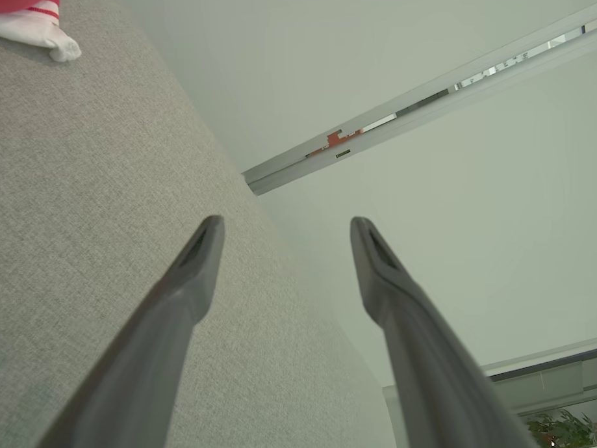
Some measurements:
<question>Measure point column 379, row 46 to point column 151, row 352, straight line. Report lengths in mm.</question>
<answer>686 mm</answer>
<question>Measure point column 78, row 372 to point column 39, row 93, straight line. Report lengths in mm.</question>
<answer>174 mm</answer>
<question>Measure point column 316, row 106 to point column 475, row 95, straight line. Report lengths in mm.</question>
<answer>331 mm</answer>
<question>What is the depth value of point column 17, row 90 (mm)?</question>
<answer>173 mm</answer>
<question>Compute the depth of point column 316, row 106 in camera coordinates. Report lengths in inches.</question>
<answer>26.6 in</answer>
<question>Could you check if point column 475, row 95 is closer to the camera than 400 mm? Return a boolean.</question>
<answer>false</answer>
